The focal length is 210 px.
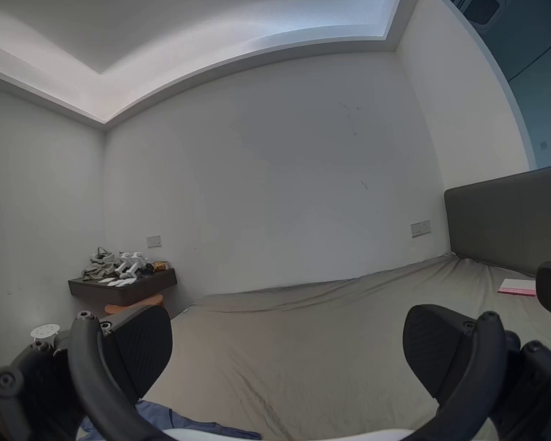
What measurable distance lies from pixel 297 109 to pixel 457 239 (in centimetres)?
157.9

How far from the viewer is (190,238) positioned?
63.15 inches

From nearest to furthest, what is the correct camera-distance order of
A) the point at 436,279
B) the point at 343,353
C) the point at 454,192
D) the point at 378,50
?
the point at 343,353 < the point at 436,279 < the point at 454,192 < the point at 378,50

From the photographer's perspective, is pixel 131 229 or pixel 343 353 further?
pixel 131 229

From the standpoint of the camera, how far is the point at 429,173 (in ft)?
4.153

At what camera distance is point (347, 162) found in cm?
138.2

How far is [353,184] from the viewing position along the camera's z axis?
1.379 m

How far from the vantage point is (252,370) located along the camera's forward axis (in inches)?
24.06

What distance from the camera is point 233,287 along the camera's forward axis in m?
1.548

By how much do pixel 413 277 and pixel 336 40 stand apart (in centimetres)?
190.7

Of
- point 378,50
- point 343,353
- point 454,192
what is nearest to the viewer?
point 343,353

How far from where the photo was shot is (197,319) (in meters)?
1.116

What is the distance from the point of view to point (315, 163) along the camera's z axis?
55.97 inches

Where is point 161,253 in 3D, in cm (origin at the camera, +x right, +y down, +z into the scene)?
(-102.2, 30.4, 165.9)

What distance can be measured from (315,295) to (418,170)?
1.190 metres

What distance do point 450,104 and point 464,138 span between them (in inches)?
10.43

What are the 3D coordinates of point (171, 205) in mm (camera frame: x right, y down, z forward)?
(-892, -115, 1629)

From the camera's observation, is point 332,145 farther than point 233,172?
No

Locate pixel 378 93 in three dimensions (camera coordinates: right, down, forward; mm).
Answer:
(826, -1022, 1316)

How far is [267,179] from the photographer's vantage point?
4.867 ft

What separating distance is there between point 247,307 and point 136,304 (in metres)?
0.762

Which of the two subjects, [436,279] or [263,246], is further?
[263,246]

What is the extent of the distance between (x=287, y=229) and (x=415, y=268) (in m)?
0.960
